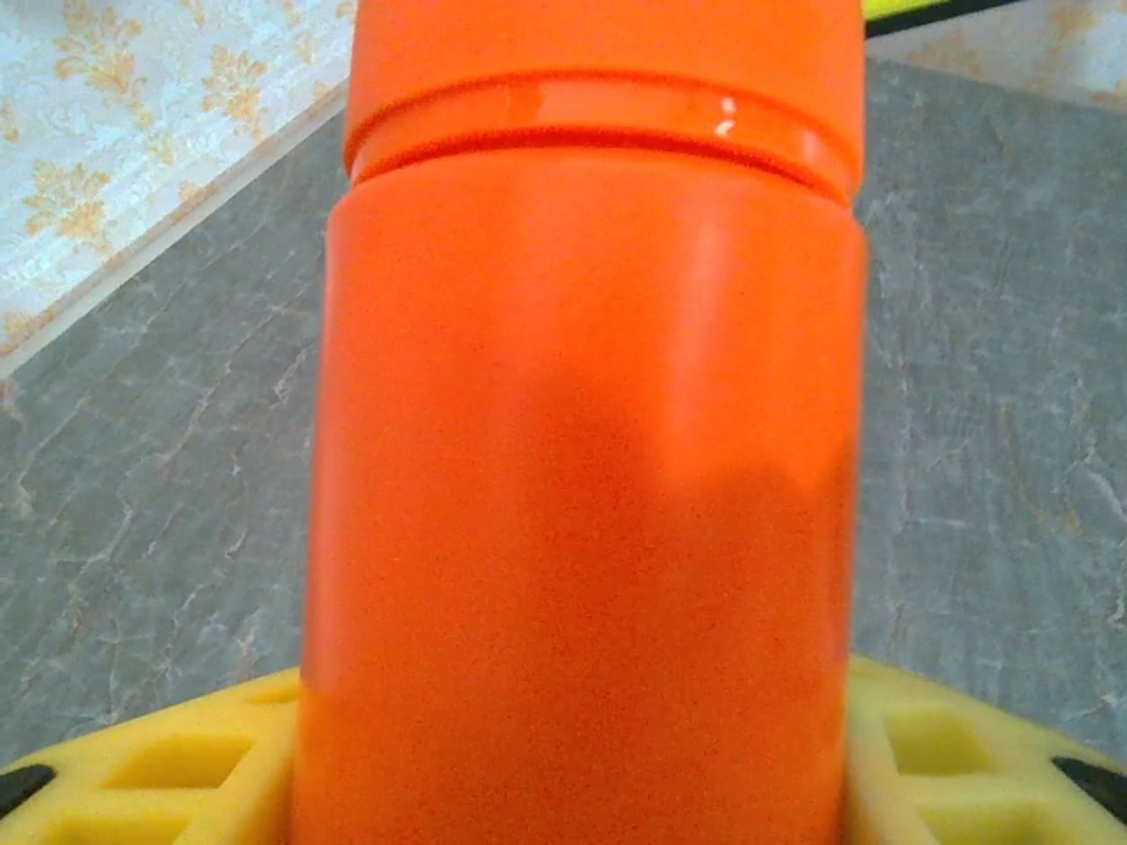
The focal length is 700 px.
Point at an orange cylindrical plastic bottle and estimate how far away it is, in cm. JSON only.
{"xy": [581, 458], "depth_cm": 5.1}
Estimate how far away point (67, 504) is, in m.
0.35
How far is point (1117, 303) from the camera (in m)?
0.38
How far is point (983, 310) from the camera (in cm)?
38.7
